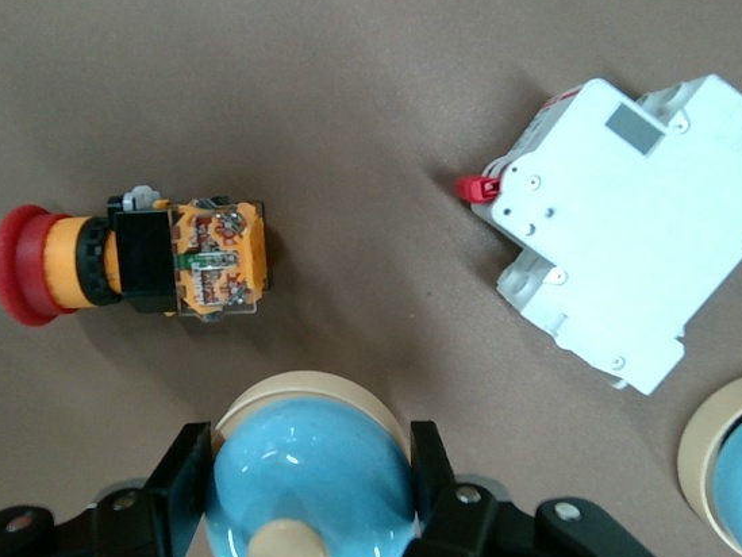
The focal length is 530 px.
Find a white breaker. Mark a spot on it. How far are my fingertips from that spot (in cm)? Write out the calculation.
Where the fingertips would meet: at (309, 444), depth: about 16.4 cm
White breaker: at (633, 203), depth: about 13.4 cm
Forward = object depth - fingertip depth = 13.4 - 16.4 = -3.0 cm
Right of the fingertips: about 8.6 cm
Down from the fingertips: about -7.3 cm
Total distance = sqrt(forward^2 + right^2 + down^2) = sqrt((-3.0)^2 + 8.6^2 + (-7.3)^2) = 11.7 cm
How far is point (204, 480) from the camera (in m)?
0.148
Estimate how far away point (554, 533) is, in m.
0.099
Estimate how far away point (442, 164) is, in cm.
17.0
